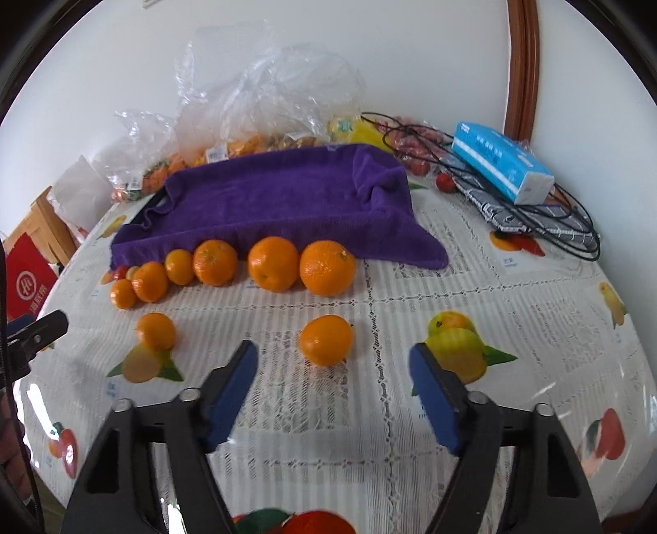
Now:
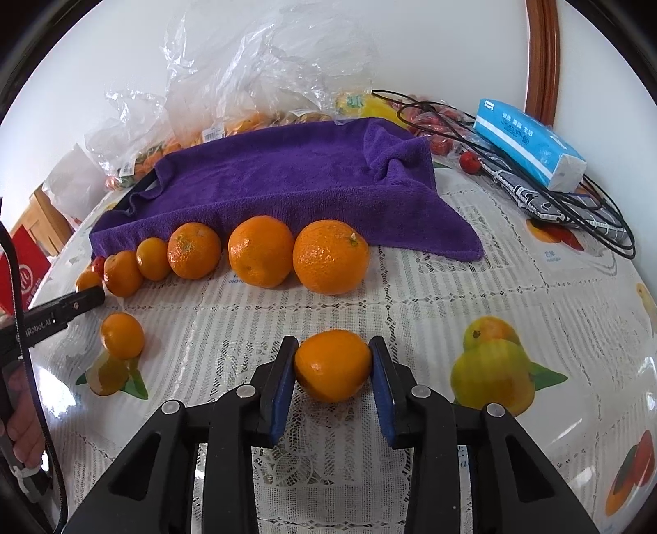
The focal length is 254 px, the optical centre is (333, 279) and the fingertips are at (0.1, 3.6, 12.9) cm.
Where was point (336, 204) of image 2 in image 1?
[331, 226]
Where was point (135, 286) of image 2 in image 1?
[163, 291]
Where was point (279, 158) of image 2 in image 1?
[279, 180]
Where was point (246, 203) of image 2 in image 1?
[259, 226]
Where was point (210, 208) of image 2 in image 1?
[229, 228]
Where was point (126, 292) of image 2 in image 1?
[155, 296]
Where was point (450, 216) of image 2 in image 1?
[421, 233]
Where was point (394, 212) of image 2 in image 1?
[376, 231]
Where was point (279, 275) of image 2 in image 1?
[289, 282]
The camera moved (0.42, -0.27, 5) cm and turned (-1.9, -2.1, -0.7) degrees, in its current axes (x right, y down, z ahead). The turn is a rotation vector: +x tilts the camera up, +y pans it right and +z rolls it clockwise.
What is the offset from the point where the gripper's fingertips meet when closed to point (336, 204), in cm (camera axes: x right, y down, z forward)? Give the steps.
In image 1: (331, 226)
Lens distortion: too large to triangulate
Depth ≈ 15.9 cm
Right of the camera ≈ 0.2 cm
Down from the camera ≈ -4.9 cm
From the fingertips = (right, down, depth) - fingertips = (0.2, -4.9, 15.9) - (0.1, 3.6, 12.9) = (0.1, -8.5, 3.0) cm
If I closed now, would that point be between the fingertips? no
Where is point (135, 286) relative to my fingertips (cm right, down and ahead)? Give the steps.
In image 1: (163, 291)
Lens distortion: too large to triangulate
Depth ≈ 16.0 cm
Right of the camera ≈ -16.1 cm
Down from the camera ≈ 0.6 cm
From the fingertips = (right, down, depth) - fingertips = (-16.1, 0.6, 16.0) - (0.1, 3.6, 12.9) = (-16.2, -3.0, 3.1) cm
If I closed now, would that point be between the fingertips? no
